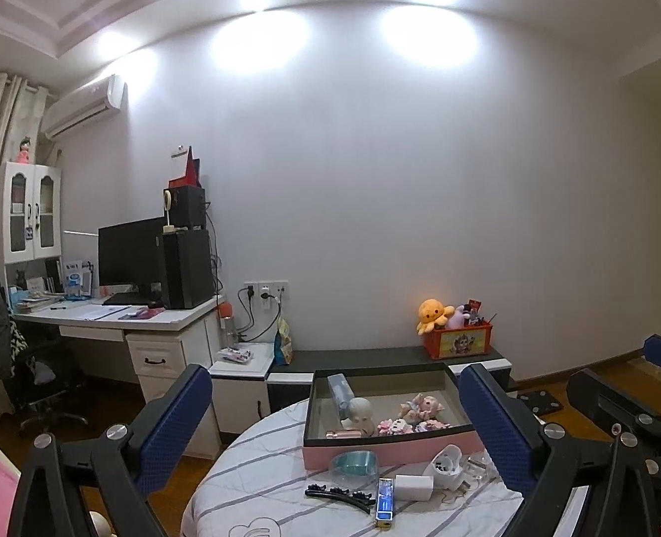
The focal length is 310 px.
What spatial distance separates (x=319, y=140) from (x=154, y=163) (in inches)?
38.99

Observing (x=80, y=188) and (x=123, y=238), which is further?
(x=80, y=188)

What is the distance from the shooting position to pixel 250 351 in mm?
1477

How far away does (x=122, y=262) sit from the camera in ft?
4.71

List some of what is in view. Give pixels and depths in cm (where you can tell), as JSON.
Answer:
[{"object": "teal ring", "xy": [353, 464]}, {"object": "white charger block", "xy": [412, 487], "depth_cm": 28.5}, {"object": "pink box", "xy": [389, 452], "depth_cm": 36.1}, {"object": "blue stick-shaped gadget", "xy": [385, 501], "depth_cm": 28.3}, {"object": "black hair clip", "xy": [340, 495], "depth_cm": 30.5}]

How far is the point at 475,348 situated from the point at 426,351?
0.26m

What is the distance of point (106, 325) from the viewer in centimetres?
107.7

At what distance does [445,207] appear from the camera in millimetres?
1496

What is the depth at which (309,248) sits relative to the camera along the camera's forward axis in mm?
1544

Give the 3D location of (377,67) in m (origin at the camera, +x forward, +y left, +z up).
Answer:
(1.435, -0.256, 1.122)

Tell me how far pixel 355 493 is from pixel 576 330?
2026 mm

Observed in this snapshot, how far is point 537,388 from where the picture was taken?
1.52m

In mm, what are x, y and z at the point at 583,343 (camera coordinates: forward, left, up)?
(1533, -1748, -500)

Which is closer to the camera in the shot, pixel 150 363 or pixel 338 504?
pixel 338 504

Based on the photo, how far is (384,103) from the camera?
4.778 feet

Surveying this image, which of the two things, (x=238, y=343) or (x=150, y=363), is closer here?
(x=150, y=363)

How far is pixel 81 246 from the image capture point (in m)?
1.62

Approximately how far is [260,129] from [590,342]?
2.52 m
